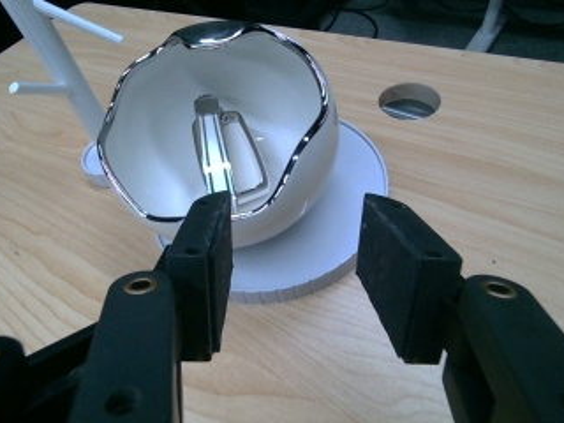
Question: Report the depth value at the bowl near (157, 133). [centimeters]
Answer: ~26.1 cm.

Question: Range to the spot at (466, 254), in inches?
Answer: ~9.3 in.

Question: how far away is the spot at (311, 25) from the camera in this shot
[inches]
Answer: ~65.9 in.

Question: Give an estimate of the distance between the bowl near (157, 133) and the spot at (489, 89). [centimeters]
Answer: ~26.9 cm.

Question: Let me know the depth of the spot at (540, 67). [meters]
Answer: ~0.330 m.

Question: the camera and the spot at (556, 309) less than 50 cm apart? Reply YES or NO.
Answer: YES.

